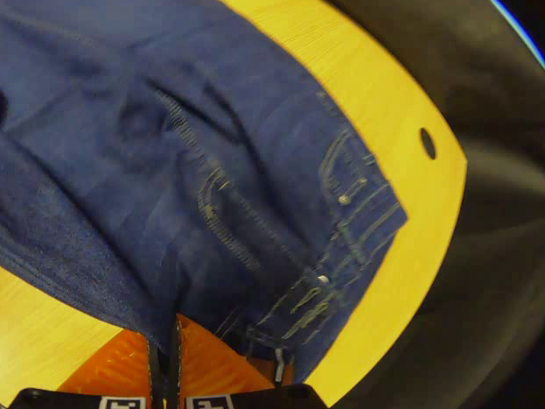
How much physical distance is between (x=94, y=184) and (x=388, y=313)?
0.335m

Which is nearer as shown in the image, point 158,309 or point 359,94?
point 158,309

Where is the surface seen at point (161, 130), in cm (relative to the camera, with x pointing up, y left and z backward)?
(6.4, 8.0, -19.1)

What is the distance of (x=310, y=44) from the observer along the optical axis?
0.322 m

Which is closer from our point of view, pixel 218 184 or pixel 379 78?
pixel 218 184

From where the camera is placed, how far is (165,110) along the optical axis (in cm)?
19.3

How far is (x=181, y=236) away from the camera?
0.185 m

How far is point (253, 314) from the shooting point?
19.6 cm

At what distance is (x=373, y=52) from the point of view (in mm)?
384

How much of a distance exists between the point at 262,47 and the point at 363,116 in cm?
15.5

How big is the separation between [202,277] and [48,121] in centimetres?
17.4

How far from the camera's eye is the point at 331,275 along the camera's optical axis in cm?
22.7

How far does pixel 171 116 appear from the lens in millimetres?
195

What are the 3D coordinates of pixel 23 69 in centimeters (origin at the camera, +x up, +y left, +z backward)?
(13.4, 18.9, -13.7)

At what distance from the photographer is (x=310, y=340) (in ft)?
0.711

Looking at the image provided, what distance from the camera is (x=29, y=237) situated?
0.421 ft

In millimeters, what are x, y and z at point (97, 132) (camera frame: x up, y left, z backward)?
(60, 119, -164)

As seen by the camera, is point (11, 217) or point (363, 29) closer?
point (11, 217)

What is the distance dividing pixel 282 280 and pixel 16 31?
1.163 feet

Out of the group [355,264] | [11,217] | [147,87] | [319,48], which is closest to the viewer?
[11,217]

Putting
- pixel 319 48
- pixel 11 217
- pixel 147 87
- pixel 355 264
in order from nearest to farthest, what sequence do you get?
1. pixel 11 217
2. pixel 147 87
3. pixel 355 264
4. pixel 319 48

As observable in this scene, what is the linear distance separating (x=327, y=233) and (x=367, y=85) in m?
0.261

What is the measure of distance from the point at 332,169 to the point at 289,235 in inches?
3.18
